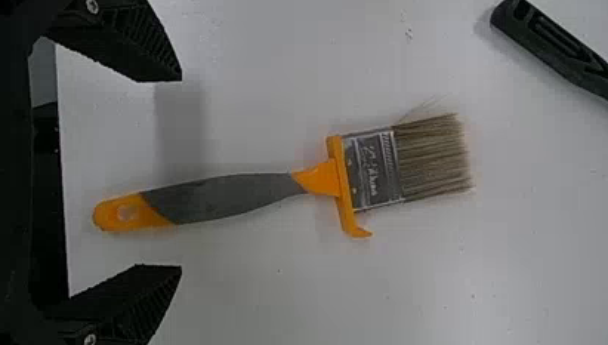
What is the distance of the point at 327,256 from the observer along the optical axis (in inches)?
8.14

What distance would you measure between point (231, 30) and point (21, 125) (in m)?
0.14

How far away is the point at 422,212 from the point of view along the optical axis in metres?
0.22

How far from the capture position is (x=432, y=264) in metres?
0.22

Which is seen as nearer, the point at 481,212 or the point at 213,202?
the point at 213,202

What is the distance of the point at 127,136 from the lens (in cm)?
18.4

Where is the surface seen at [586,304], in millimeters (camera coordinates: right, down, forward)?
(214, 100, 244)

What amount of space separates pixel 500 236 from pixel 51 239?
0.29 metres

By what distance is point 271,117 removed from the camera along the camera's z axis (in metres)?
0.20

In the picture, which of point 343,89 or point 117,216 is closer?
point 117,216

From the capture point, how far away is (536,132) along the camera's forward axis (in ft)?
0.77

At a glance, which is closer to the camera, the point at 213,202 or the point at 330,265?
the point at 213,202

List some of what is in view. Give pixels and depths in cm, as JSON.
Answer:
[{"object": "paintbrush", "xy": [230, 197], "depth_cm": 18.3}]

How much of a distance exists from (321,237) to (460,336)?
125 millimetres

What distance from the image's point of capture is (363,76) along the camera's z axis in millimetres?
209

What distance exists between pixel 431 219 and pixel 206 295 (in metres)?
0.15

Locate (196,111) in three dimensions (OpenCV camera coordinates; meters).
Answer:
(-0.065, -0.036, 0.191)

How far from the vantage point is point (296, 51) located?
20.1cm
